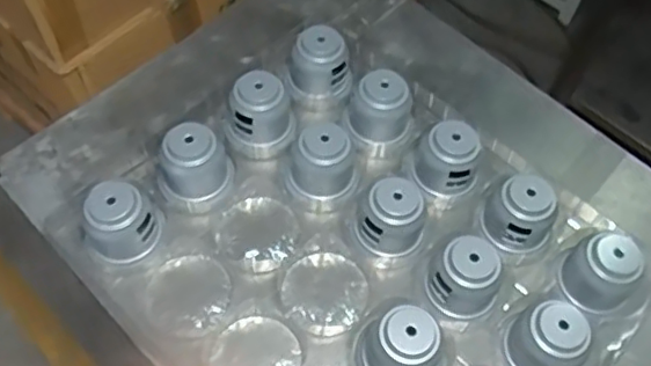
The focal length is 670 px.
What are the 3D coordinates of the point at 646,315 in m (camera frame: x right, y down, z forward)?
(0.359, 0.148, 0.750)

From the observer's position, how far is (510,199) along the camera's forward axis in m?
0.74

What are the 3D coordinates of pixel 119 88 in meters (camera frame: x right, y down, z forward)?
(-0.283, -0.130, 0.926)

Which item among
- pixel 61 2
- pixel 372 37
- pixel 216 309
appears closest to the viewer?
pixel 216 309

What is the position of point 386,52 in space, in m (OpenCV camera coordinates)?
(0.086, -0.184, 0.950)

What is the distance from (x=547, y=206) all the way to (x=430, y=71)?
29.1 cm

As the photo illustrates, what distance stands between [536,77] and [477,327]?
1.61m

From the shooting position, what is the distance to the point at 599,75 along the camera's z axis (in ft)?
5.95

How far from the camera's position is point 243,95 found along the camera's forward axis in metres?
0.80

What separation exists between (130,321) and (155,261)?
0.07 m

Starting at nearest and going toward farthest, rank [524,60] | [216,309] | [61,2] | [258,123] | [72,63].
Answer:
[216,309] → [258,123] → [61,2] → [72,63] → [524,60]

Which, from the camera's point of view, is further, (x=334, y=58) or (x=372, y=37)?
(x=372, y=37)

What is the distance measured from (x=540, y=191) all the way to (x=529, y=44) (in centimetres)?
158.0

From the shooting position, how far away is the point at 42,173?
84.9 centimetres

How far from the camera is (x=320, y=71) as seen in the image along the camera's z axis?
33.61 inches

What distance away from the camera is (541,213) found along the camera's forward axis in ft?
2.42

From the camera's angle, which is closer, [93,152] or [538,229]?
[538,229]

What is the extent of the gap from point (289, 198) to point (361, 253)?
11.9 centimetres

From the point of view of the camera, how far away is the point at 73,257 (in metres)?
0.78

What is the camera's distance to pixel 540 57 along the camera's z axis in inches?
85.95

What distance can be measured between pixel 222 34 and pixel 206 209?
287 millimetres

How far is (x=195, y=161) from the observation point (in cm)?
75.3

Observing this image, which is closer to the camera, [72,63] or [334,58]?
[334,58]
